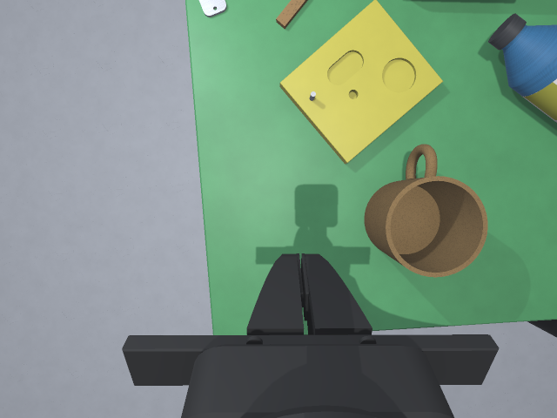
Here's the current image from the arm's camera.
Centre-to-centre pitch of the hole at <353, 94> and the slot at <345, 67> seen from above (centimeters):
2.9 cm
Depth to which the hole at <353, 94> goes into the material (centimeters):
0.8 cm
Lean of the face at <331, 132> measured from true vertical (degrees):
89 deg
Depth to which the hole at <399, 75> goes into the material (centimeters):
0.4 cm
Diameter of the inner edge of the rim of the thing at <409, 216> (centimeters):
8.1 cm
